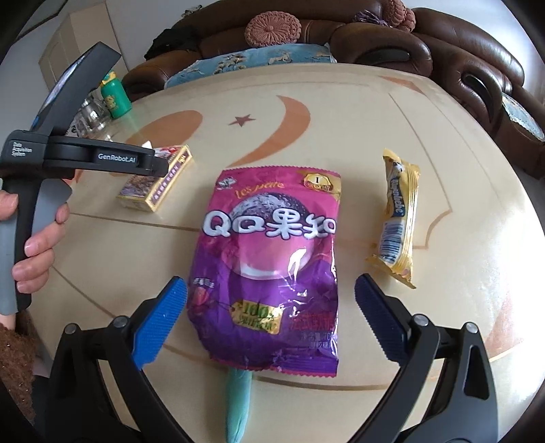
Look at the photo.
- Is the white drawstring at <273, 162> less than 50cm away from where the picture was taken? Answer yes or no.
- I don't see a white drawstring.
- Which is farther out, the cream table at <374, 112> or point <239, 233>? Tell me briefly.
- Farther: the cream table at <374, 112>
